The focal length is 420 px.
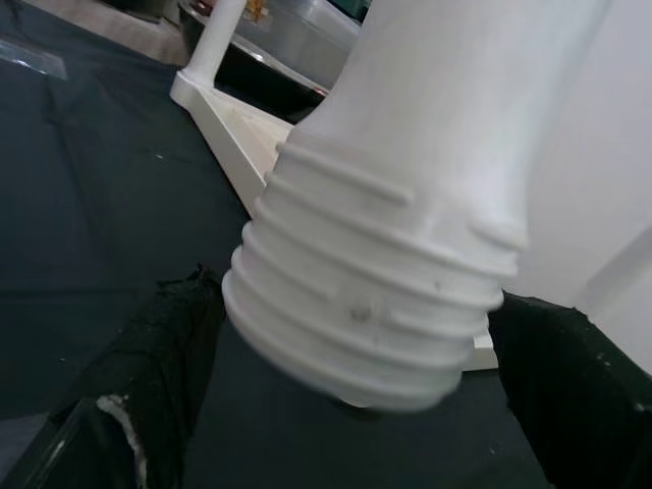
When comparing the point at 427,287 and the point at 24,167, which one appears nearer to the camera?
the point at 427,287

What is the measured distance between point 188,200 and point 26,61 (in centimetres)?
22.3

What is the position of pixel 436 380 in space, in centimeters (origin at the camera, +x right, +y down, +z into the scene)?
(2.2, 2.8, 8.6)

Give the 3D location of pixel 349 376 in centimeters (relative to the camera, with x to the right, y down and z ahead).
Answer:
(0.4, 2.5, 7.8)

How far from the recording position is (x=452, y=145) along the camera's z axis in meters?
0.081

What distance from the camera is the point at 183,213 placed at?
12.68 inches

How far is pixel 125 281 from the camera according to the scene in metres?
0.229

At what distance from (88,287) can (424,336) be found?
19.2cm

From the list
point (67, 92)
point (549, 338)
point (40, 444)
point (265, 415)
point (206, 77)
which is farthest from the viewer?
point (206, 77)

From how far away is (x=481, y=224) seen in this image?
0.080 m

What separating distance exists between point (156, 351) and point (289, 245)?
0.031 m

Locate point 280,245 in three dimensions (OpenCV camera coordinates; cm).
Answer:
(-1.0, 0.0, 8.4)

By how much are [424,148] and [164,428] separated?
6.7 centimetres

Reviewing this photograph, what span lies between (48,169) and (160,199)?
0.243 ft

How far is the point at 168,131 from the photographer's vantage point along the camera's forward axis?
0.439 m

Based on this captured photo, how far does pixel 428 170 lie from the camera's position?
3.10 inches

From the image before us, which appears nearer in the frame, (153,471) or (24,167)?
(153,471)

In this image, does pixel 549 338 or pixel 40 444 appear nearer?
pixel 40 444

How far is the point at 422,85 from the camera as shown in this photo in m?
0.082

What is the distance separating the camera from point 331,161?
0.266 ft

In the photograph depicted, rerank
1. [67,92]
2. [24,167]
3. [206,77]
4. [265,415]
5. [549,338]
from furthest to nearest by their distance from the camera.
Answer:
[206,77]
[67,92]
[24,167]
[265,415]
[549,338]

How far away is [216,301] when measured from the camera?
0.288 ft

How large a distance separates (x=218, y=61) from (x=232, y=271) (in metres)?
0.539
